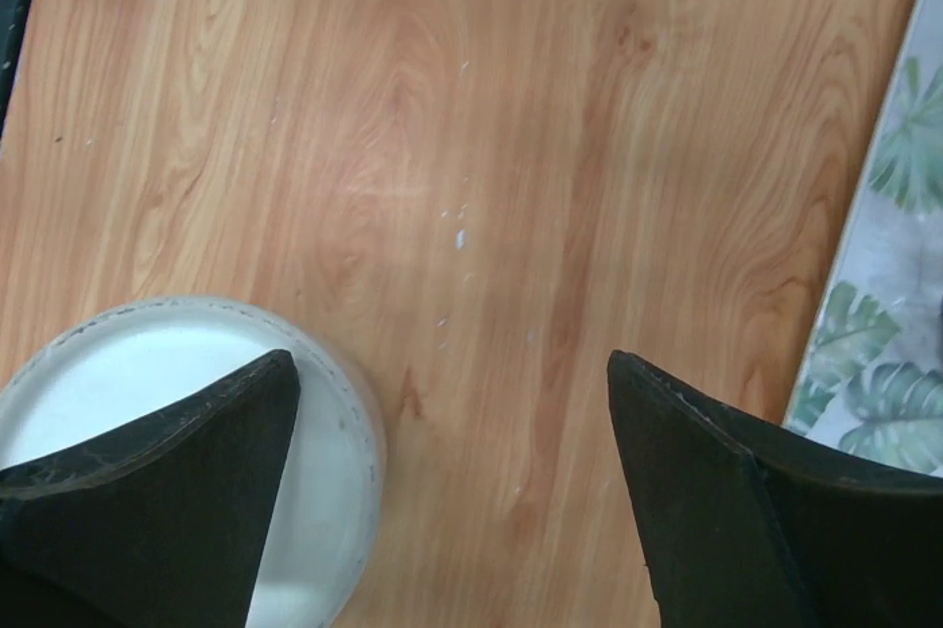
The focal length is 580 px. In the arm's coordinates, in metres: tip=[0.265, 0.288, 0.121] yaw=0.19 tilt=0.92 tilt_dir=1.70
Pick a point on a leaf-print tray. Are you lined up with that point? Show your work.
Leaf-print tray: pixel (936, 229)
Going straight down, the gripper lands at: (426, 351)
Gap right in the image: about 0.232 m
Gap up in the image: about 0.054 m
Image right, in the arm's axes = (cos(yaw), sin(yaw)) = (cos(0.19), sin(0.19)) = (0.982, 0.189)
Image up, in the arm's axes = (-sin(yaw), cos(yaw)) = (-0.189, 0.982)
Move = gap right * image right + gap up * image up = 0.232 * (0.982, 0.189) + 0.054 * (-0.189, 0.982) = (0.218, 0.097) m
Target = tip + move = (0.265, 0.288) + (0.218, 0.097) = (0.483, 0.385) m
Distance to move = sqrt(0.218^2 + 0.097^2) = 0.239 m
Lined up (within 0.02 m)? 0.239 >= 0.02, so no
